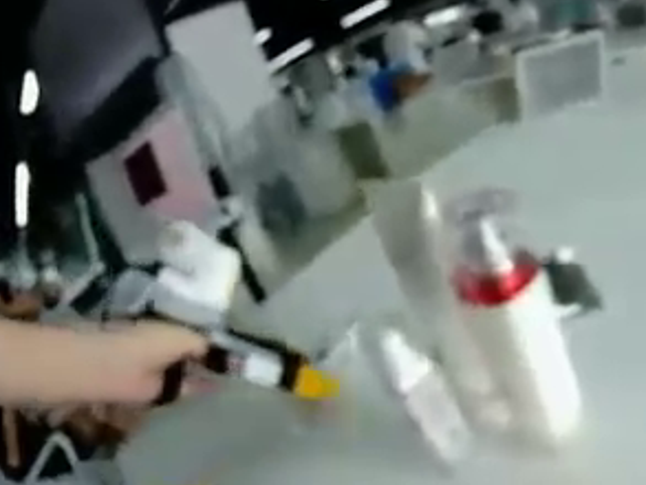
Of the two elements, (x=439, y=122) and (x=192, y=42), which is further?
(x=192, y=42)

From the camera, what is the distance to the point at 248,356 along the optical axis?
37.0 centimetres

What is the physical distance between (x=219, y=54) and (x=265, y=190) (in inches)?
60.84

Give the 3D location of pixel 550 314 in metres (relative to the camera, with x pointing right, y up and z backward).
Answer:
(0.121, -0.038, -0.228)

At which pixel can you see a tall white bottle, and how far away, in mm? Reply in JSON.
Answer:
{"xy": [408, 265], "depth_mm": 271}

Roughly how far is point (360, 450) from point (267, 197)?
13.317 ft

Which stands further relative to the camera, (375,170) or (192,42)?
(192,42)

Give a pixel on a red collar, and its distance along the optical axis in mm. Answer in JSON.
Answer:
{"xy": [499, 283], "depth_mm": 221}

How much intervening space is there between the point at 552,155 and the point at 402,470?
663 millimetres

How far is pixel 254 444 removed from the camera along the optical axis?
43.2 cm

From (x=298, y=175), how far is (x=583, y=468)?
154.42 inches

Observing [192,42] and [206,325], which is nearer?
[206,325]

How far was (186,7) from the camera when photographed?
445.4 centimetres

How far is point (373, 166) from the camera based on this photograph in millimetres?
3645

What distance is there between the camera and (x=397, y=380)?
0.25 metres

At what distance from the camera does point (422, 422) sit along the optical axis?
25.9 centimetres

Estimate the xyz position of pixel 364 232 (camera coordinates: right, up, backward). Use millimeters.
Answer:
(75, 17, -840)

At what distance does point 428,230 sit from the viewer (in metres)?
0.24

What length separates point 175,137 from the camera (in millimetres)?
833
